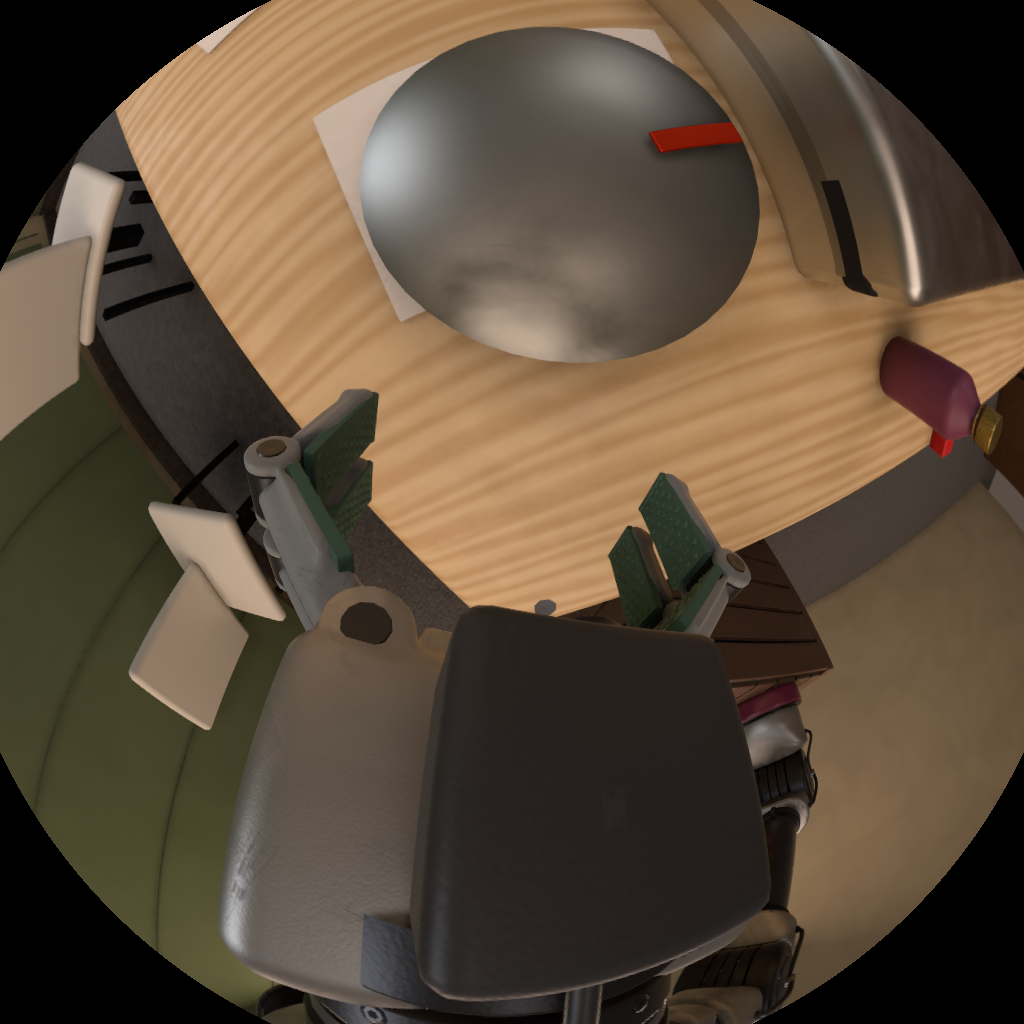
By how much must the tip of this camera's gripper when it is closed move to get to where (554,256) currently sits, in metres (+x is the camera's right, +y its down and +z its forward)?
(0.019, -0.100, -0.017)

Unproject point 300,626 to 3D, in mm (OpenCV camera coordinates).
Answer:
(-1129, 611, 1507)

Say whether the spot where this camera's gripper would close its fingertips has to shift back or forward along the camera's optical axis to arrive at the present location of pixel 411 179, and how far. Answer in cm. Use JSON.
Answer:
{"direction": "back", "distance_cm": 4.2}

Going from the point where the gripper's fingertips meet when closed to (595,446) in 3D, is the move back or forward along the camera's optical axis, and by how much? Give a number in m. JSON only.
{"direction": "forward", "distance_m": 0.097}

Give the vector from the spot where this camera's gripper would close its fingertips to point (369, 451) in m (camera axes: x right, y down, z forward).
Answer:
(-0.106, -0.034, 0.101)

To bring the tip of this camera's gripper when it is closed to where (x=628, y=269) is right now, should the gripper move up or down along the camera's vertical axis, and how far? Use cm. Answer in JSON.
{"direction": "up", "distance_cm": 9.8}

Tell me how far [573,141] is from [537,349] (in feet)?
0.350

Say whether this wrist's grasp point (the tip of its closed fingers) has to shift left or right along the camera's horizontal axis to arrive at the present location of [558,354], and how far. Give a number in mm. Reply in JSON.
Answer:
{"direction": "right", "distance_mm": 24}

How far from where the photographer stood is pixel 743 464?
23.5 cm

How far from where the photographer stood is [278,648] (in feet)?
4.355

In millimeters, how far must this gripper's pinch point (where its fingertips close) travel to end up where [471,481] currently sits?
122

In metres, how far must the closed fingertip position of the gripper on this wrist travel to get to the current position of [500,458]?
0.108

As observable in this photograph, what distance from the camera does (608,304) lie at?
133 millimetres

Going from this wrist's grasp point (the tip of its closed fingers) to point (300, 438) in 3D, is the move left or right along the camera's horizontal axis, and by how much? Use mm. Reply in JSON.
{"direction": "left", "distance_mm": 57}

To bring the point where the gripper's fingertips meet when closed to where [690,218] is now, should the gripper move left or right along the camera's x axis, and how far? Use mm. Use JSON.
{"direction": "right", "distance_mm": 82}

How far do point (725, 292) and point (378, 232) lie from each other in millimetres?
173

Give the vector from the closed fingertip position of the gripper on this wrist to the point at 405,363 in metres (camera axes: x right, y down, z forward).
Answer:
(-0.067, -0.083, 0.060)

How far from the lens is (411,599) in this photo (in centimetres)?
166.2

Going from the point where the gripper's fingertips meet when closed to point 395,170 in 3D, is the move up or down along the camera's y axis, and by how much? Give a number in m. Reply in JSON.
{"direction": "up", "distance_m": 0.141}

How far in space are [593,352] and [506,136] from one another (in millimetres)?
115
